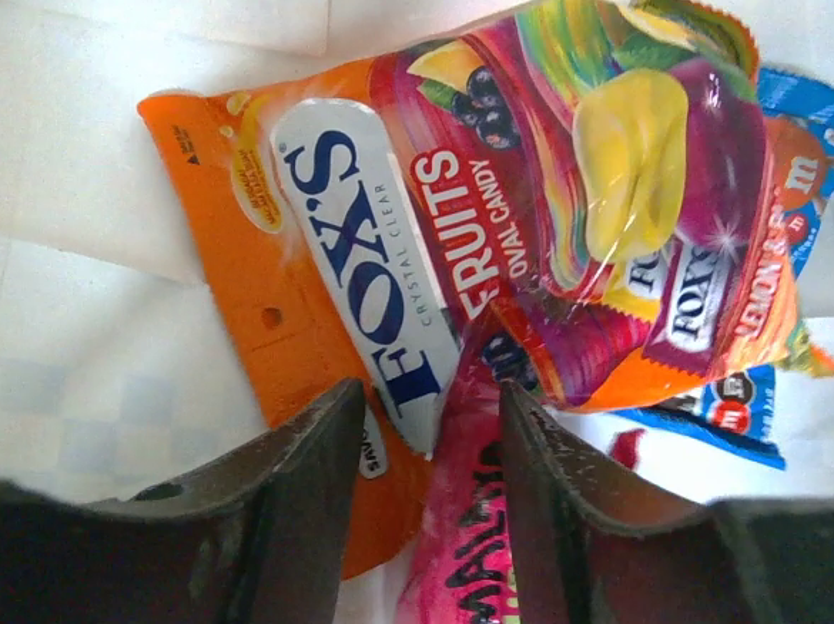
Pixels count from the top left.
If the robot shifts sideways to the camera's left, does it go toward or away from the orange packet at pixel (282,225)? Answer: Toward
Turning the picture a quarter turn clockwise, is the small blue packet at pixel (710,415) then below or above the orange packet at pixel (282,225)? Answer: Below
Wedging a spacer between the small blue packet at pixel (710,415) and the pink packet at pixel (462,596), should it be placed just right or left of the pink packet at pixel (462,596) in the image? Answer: Right
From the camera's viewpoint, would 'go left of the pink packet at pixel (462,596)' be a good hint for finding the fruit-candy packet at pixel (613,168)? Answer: No
